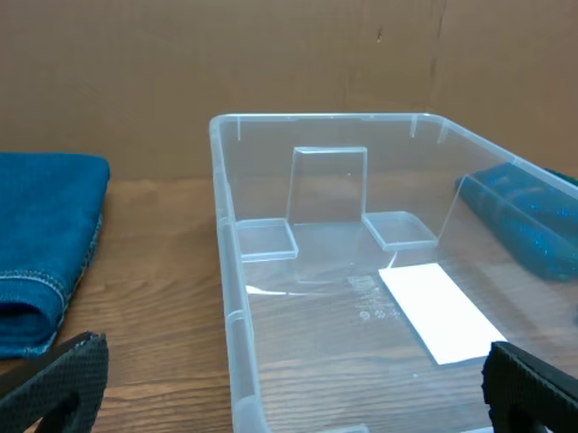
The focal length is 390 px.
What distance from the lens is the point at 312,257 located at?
427 millimetres

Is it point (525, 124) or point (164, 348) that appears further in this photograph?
point (525, 124)

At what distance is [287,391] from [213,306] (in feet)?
0.365

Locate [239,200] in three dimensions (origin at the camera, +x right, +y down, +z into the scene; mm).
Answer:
(-59, -19, 462)

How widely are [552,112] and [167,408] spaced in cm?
77.2

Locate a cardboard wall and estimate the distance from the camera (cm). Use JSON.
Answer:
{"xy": [148, 72], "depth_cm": 52.7}

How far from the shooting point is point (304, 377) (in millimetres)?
294

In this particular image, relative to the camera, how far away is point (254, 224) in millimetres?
472

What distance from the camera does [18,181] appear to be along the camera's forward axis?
42.7cm

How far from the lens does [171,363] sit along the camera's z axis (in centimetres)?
30.0

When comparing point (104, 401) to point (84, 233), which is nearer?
point (104, 401)

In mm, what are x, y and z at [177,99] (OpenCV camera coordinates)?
(-157, -165, 551)

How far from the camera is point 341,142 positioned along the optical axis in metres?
0.453

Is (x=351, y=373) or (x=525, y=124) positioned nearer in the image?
(x=351, y=373)

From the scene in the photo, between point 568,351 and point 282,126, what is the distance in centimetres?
34.1

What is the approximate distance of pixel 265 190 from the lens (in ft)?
1.517

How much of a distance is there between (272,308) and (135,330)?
4.64 inches

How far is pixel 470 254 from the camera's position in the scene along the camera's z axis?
1.391 ft
